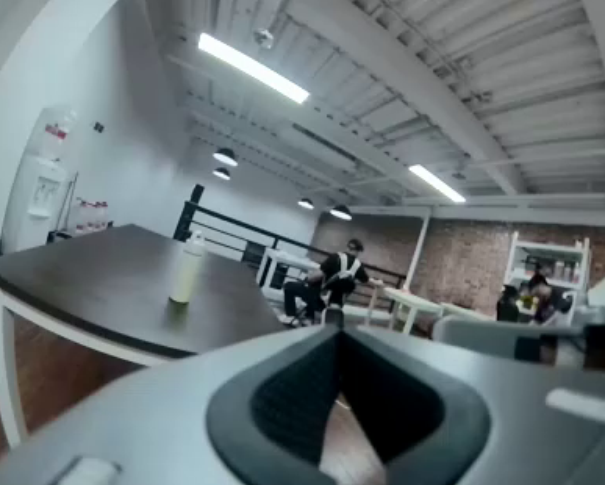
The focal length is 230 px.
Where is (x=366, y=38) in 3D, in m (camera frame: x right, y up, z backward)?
(0.452, 1.558, -1.359)

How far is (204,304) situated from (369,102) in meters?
2.843

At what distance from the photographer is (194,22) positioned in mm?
1981

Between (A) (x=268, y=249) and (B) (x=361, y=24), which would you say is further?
(A) (x=268, y=249)

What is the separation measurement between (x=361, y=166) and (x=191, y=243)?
4.280 metres

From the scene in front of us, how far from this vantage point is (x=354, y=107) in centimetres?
273.3

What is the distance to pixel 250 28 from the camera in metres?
1.915

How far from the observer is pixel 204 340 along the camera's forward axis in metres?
0.534

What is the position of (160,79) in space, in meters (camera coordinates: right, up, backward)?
(-2.153, 2.269, -2.720)

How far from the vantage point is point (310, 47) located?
76.74 inches

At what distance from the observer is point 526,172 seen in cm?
230.1

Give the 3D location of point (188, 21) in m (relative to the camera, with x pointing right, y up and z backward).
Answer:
(-1.466, 2.530, -1.972)

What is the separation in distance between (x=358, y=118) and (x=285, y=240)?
2.101 metres

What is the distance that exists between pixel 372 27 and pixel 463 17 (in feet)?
2.366

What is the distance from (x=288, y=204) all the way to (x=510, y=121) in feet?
15.775

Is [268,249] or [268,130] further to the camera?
[268,130]

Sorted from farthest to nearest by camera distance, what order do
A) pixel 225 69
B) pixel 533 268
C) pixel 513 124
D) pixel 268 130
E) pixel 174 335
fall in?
pixel 268 130 → pixel 225 69 → pixel 533 268 → pixel 513 124 → pixel 174 335

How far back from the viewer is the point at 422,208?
4486 mm

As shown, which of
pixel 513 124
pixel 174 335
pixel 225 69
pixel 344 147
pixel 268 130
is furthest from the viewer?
pixel 268 130

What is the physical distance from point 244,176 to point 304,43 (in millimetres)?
3919

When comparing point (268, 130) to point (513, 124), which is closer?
point (513, 124)

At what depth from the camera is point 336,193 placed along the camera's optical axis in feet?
18.600

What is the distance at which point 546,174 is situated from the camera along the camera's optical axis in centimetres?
208.0
